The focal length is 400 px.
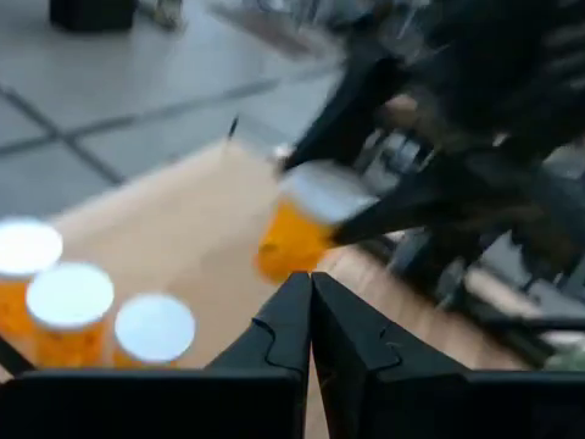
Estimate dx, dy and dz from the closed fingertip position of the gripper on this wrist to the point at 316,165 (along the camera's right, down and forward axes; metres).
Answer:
(0.005, -0.047, 0.090)

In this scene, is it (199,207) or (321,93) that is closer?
(199,207)

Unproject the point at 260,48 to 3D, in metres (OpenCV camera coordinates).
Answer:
(-0.366, -1.918, 4.414)

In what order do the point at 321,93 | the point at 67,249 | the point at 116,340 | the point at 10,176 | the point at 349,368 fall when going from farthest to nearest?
1. the point at 321,93
2. the point at 10,176
3. the point at 67,249
4. the point at 116,340
5. the point at 349,368

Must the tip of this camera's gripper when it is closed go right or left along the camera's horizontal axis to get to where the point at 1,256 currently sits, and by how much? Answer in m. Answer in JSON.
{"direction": "left", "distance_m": 0.175}

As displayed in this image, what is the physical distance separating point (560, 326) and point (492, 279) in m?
0.158

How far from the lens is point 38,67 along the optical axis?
248.0 centimetres

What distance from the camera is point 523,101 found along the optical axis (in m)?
0.167

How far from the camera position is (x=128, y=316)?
0.224 meters

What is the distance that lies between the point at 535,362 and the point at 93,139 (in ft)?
7.257

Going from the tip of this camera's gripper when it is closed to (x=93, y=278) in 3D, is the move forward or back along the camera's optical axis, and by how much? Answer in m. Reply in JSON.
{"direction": "forward", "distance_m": 0.124}

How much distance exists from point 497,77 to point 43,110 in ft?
8.364

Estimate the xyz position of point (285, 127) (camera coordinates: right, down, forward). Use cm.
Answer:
(-5.7, -74.2, 319.7)

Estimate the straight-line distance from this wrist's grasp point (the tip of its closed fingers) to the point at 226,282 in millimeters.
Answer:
264

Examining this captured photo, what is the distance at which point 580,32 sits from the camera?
5.98 inches

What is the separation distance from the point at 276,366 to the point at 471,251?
67.3 centimetres

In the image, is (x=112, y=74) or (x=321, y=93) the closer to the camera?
(x=112, y=74)

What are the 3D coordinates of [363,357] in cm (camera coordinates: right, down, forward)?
(1.1, 2.2, 6.2)

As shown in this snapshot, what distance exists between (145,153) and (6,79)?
37.19 inches

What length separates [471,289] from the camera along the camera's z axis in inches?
28.65

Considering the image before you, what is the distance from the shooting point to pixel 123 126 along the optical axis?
2.347 meters

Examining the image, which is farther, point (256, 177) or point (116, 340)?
point (256, 177)

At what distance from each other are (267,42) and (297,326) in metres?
5.052

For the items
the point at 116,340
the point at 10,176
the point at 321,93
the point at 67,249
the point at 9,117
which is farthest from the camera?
the point at 321,93

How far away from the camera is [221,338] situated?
31.6 cm

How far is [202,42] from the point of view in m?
3.964

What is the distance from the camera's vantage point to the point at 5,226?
0.237 m
